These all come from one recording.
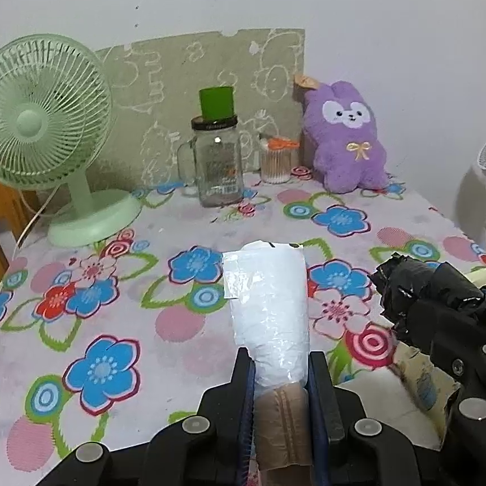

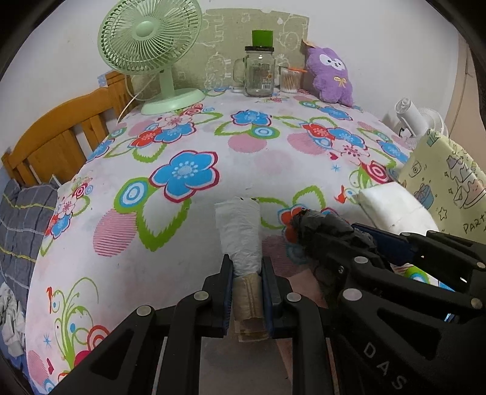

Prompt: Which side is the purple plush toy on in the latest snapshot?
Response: Right

